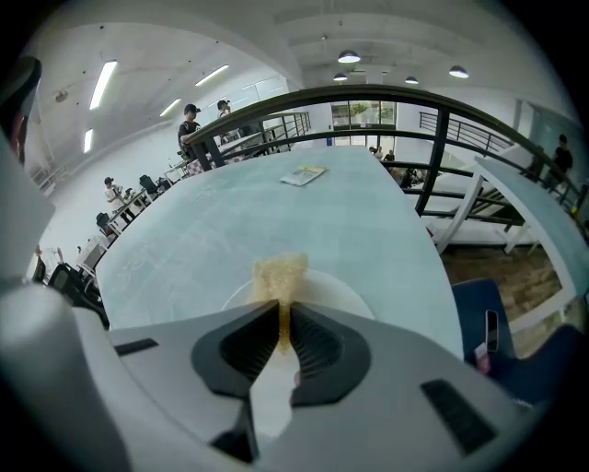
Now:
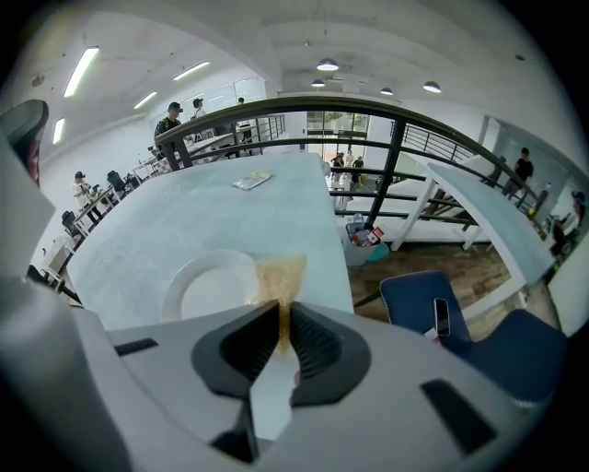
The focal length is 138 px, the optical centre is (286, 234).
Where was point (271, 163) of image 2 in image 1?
[319, 156]
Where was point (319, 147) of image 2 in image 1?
[347, 141]
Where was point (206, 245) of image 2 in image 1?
[263, 258]
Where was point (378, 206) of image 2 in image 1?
[423, 205]
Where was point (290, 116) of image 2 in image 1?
[315, 113]
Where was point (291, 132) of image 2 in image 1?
[317, 128]
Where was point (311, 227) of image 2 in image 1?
[399, 234]
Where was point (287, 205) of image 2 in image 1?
[359, 204]
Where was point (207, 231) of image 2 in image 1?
[260, 239]
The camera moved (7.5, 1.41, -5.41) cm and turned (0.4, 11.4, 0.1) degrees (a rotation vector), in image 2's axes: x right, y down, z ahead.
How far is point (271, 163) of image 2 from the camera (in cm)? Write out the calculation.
Same point in image 1: (319, 156)
Lens distortion: too large to triangulate
Estimated depth: about 49.3 cm
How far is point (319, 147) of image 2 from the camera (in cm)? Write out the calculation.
Same point in image 1: (347, 141)
Lens distortion: too large to triangulate
Estimated depth: about 576.0 cm
